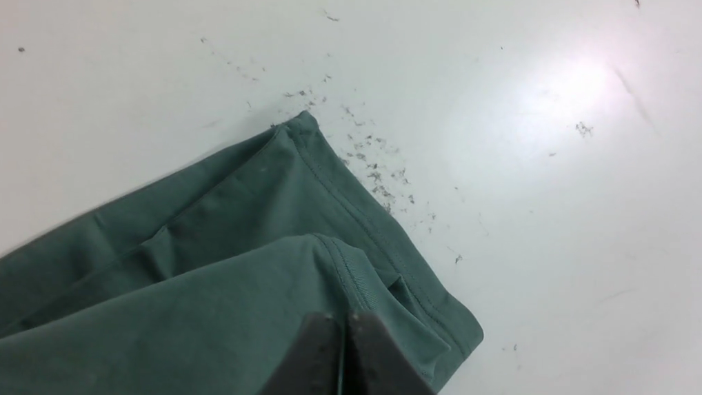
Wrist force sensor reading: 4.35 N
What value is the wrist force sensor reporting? The wrist force sensor is reporting 4.35 N.
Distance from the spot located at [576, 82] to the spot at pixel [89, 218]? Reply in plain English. A string stretched from the spot at pixel [89, 218] to the spot located at [576, 82] would measure 40.4 cm.
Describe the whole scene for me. A dark green piece of fabric with stitched edges lies in overlapping layers on a pale, smooth surface. Small dark specks and marks are scattered over the surface near the cloth. Dark gripper tips reach in from the bottom edge of the view.
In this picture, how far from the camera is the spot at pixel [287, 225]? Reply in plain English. The camera is separated from the spot at pixel [287, 225] by 39.6 cm.
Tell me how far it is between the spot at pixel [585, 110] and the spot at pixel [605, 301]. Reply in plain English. The spot at pixel [585, 110] and the spot at pixel [605, 301] are 16.3 cm apart.
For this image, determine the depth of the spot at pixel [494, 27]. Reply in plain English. Relative to the camera, the spot at pixel [494, 27] sits at a depth of 53.2 cm.
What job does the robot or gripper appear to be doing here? Handling or folding fabric
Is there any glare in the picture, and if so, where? Yes, there is a bright patch of reflected light on the pale surface toward the upper right.
